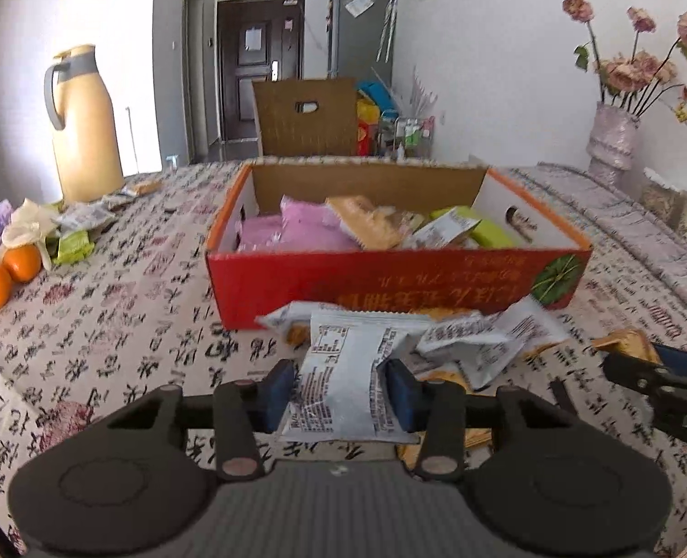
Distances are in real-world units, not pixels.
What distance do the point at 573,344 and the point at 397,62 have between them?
292.6 cm

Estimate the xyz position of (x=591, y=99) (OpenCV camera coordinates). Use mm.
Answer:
(758, -552, 729)

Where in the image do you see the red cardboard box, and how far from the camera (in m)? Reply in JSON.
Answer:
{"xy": [393, 280], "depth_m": 0.238}

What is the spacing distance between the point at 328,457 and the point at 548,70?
4.359 ft

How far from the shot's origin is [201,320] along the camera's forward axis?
0.260 metres

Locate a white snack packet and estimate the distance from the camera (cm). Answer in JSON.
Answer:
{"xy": [343, 380], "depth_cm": 13.2}

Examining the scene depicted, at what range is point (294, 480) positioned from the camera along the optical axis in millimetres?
54

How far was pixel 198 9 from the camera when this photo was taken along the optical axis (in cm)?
270.0

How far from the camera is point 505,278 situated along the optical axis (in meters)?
0.252

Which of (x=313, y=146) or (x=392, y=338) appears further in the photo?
(x=313, y=146)

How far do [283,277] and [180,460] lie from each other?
175mm

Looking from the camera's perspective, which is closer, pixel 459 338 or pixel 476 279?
pixel 459 338

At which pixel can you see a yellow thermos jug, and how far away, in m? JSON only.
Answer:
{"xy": [85, 125], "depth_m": 0.430}

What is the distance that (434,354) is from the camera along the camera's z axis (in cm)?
20.5

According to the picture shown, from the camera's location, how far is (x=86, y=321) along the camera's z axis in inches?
9.73

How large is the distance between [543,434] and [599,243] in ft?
1.701

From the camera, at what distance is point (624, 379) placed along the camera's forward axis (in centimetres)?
14.3

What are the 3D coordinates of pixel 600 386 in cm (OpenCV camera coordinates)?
(20.5, 8.5, 20.5)

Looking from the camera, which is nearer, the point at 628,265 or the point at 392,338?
the point at 392,338

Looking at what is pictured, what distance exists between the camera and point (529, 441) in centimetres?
6.1
